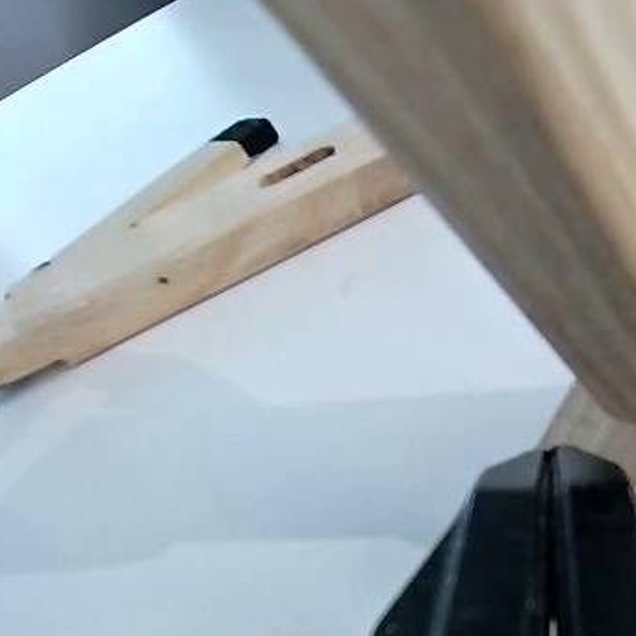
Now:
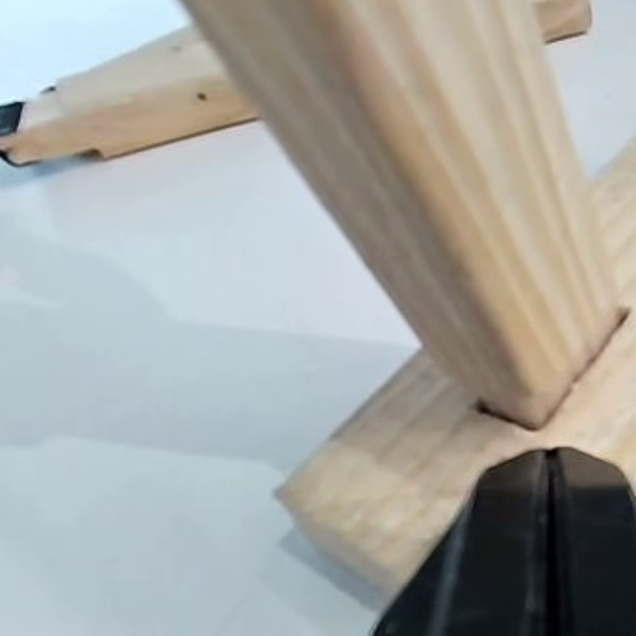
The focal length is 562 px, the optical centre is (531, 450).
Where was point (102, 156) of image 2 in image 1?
[70, 364]
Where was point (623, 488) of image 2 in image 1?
on the gripper
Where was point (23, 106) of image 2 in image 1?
out of view
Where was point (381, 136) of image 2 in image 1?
moved
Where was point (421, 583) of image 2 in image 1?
on the gripper
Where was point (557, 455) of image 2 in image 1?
on the gripper
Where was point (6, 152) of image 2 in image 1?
out of view
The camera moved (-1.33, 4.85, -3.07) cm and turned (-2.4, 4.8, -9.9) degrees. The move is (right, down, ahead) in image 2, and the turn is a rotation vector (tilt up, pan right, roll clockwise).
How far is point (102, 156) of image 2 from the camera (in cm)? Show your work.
Same point in image 1: (70, 364)
Lens distortion: small
Corrected for the turn = (70, 364) rotated by (2.4, -4.8, 9.9) degrees = (6, 243)
Parallax in x = 6 - 102 = -96 px
Pixels from centre = 6 - 531 = -525 px
Depth = (focal length * move right - pixels from centre * move ahead) / parallax = (562 * (-1.33) - (-525) * (-3.07)) / (-96) = (-747.46 - 1611.75) / (-96) = -2359.21 / (-96) = 24.6 cm
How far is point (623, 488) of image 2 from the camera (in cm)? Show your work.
Same point in image 1: it moves with the camera, so can't triangulate
Estimated depth ~ 7.7 cm
